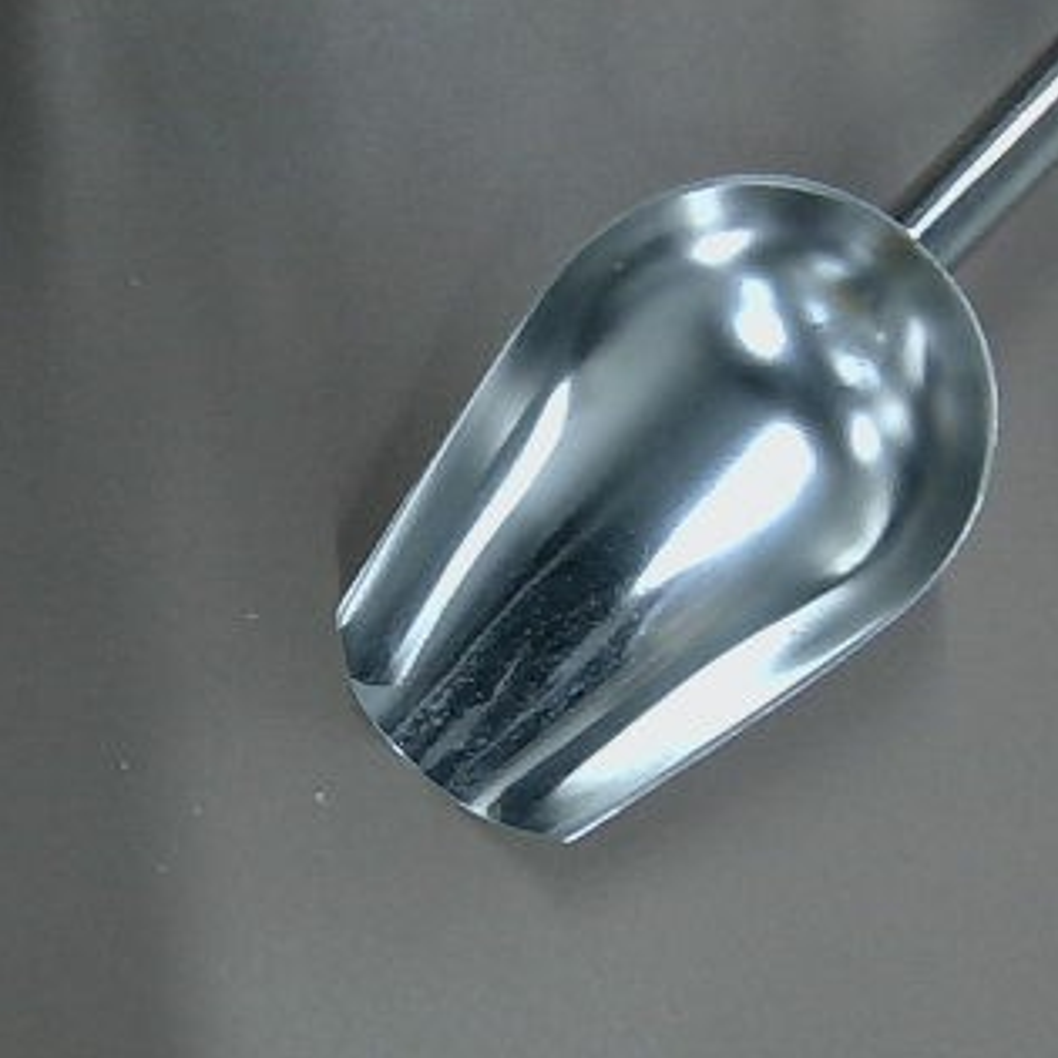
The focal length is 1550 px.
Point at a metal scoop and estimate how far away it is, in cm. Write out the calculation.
Location: (717, 468)
Edge pixels: (667, 194), (992, 433)
Size in the image = √((992 - 667)² + (433 - 194)²) = 403 px
Real size ≈ 8.0 cm
Distance = focal length · real size / size in the image = 1550 · 8.0 / 403 = 30.8 cm
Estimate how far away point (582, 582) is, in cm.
32.4
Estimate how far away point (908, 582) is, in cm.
31.4
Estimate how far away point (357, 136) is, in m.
0.344
